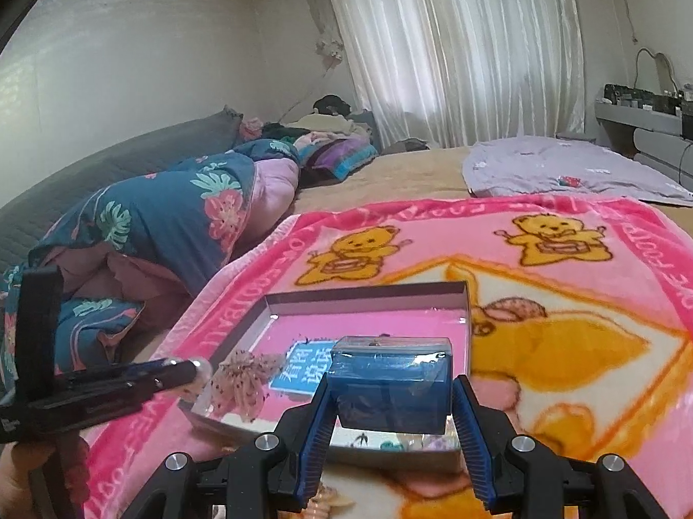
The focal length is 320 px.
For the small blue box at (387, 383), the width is 4.1 centimetres.
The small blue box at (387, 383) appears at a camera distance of 9.9 centimetres.
